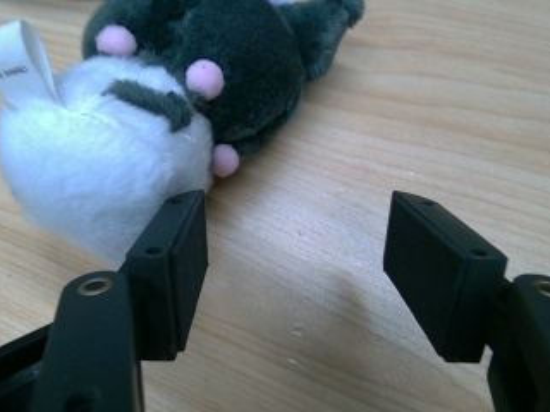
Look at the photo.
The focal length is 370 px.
Please tell me the depth of the plush toy seen at (160, 103) as seen from the camera. Write numbers in words.

Ninety-three millimetres

Need depth of the point at (7, 40) from the camera. Write numbers in words.

Seventy-eight millimetres

How far is the point at (439, 232) from me, looking through this camera? Write numbers in words.

Seventy-seven millimetres

What's the z-distance of the point at (303, 237) from the camera? Write numbers in words.

One hundred twenty-eight millimetres

